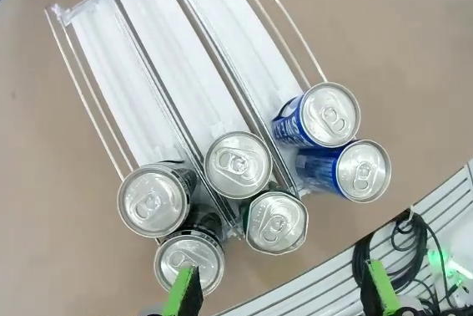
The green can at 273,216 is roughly 5cm across.
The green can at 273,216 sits 23cm from the camera.
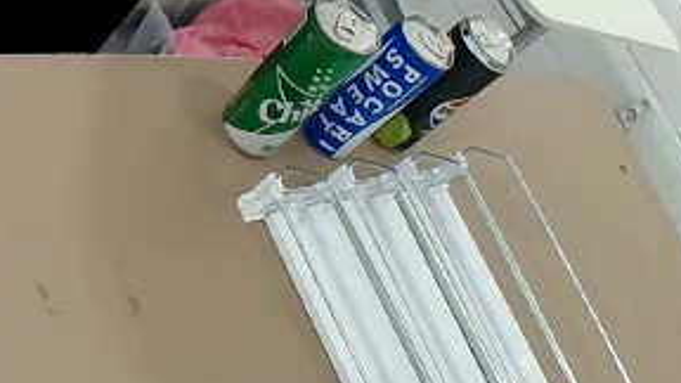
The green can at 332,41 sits 53cm from the camera.
